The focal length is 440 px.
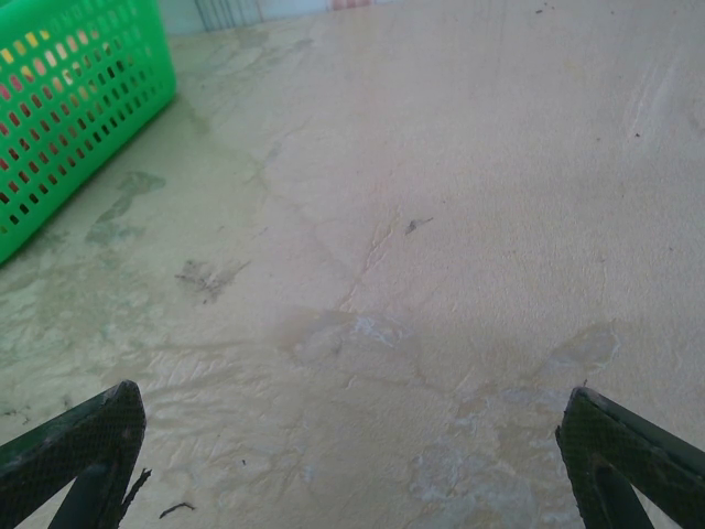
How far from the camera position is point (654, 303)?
16.1 cm

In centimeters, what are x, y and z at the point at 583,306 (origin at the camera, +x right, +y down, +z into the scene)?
(8.9, 1.7, 16.5)

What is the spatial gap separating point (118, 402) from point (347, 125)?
21.0 centimetres

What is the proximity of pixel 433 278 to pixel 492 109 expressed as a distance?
0.123 m

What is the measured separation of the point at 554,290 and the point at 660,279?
0.131 feet

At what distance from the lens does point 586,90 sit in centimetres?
24.5

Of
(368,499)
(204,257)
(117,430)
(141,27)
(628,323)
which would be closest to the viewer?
(117,430)

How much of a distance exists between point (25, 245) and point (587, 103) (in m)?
0.320

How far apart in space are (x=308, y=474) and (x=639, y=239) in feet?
0.525

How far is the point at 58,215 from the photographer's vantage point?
24.8cm

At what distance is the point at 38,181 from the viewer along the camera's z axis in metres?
0.230

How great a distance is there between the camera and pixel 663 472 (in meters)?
0.065

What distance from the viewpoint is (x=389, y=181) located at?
0.223m

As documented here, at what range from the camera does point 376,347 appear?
167 millimetres

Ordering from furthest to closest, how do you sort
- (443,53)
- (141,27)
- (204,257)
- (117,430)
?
(443,53), (141,27), (204,257), (117,430)

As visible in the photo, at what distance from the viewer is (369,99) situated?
27.3 centimetres

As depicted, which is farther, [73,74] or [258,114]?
[258,114]

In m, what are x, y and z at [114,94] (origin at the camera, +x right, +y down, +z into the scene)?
(-0.143, -0.102, 0.261)

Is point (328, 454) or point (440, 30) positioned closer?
point (328, 454)

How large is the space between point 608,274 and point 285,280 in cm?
13.3

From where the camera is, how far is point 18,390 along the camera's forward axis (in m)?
0.180

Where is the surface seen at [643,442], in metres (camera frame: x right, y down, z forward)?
(0.047, 0.029, 0.069)

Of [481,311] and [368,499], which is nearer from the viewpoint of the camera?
[368,499]
